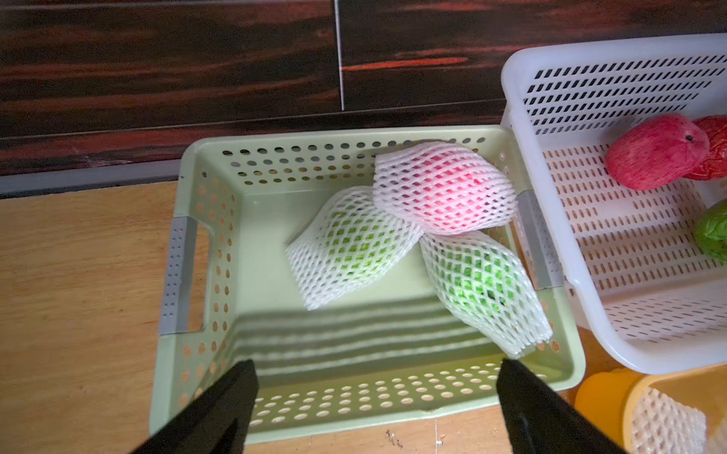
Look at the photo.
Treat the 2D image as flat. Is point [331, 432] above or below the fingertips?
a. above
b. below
b. below
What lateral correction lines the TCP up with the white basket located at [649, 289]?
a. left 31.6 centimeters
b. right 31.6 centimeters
b. right 31.6 centimeters
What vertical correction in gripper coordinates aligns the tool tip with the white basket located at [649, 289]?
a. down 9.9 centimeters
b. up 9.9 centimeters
a. down 9.9 centimeters
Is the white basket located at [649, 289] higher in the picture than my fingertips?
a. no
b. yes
b. yes
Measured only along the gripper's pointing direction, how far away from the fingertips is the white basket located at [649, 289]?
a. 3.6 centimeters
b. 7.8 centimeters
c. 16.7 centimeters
c. 16.7 centimeters
